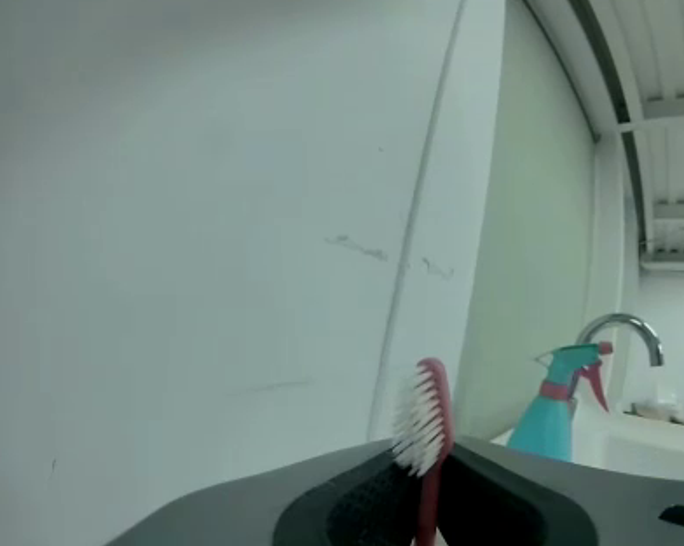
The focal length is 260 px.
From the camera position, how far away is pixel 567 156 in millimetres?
895

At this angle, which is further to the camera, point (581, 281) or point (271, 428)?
point (581, 281)

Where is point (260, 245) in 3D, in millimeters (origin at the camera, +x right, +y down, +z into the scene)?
(-46, -16, 153)

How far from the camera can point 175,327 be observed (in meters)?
0.131

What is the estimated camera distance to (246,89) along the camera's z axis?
0.475ft

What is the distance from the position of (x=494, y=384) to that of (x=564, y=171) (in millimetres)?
990

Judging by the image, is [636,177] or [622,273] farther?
[636,177]

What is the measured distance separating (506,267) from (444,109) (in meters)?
0.503

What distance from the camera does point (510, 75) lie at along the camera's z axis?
62.6 cm

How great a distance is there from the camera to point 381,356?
0.627ft

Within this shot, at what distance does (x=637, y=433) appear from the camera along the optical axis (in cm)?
32.1

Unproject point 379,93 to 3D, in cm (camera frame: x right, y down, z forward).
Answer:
(2.2, -14.1, 18.9)

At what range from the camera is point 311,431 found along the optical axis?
6.44 inches

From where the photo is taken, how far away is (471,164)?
0.797 feet

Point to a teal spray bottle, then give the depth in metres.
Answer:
[555,398], 0.193 metres

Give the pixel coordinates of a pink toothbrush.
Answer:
(428, 449)

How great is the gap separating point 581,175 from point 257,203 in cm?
166.2

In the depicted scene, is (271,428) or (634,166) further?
(634,166)

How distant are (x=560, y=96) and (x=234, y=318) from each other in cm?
161.6
